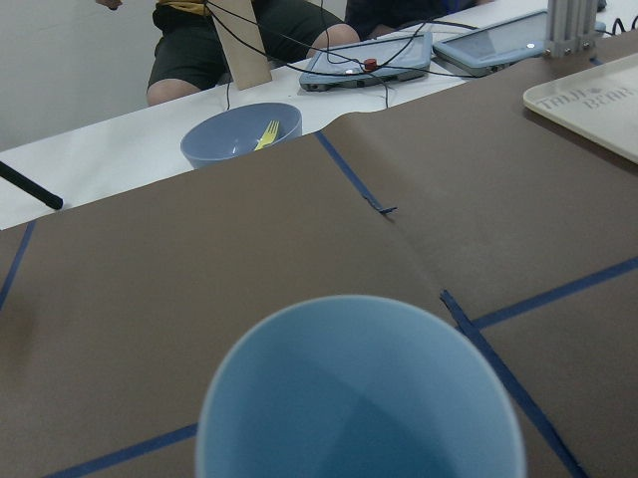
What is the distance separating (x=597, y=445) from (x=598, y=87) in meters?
0.49

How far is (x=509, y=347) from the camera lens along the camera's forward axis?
0.32 meters

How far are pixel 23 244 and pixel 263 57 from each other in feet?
2.50

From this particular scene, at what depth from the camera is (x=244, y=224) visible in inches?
19.94

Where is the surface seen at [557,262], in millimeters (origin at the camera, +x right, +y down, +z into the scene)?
(192, 17, 373)

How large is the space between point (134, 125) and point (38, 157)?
23.1 cm

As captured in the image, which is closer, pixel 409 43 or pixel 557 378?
pixel 557 378

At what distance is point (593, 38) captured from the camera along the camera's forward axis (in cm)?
66.7

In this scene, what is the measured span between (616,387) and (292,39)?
128.6 cm

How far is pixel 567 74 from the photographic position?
632 millimetres

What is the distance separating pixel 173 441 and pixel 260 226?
0.787 feet

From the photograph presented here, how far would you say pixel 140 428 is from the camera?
1.079 feet

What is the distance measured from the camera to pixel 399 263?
41.0 cm

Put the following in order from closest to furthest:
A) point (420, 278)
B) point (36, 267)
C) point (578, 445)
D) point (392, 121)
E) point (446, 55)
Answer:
point (578, 445) < point (420, 278) < point (36, 267) < point (392, 121) < point (446, 55)

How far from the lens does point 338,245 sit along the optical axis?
0.45 meters

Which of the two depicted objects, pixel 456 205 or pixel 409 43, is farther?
pixel 409 43

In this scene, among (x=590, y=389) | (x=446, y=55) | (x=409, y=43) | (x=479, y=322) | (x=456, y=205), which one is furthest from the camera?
(x=409, y=43)

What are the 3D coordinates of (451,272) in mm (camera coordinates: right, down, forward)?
(110, 26, 389)

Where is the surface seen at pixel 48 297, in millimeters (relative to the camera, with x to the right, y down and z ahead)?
(-277, 57, 473)

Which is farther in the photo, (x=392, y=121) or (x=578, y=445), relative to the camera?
(x=392, y=121)

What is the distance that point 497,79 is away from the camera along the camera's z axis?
0.67 meters

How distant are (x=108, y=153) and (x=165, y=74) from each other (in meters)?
0.37

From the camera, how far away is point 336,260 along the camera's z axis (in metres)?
0.43
